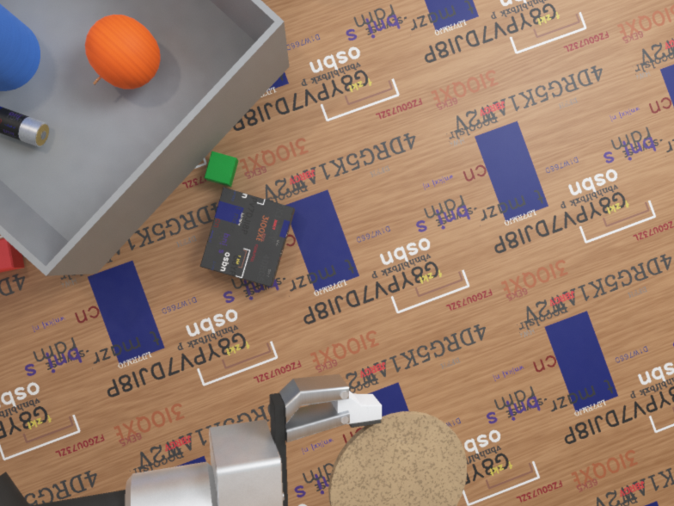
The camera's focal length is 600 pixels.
The range from the camera to the box near column 248, row 237 is sixty-one centimetres.
As the crow flies, the box near column 248, row 237 to the block near column 221, row 169 is eight centimetres.
The point at column 15, row 5 lies at a distance from the battery near column 20, row 126 of about fourteen centimetres.
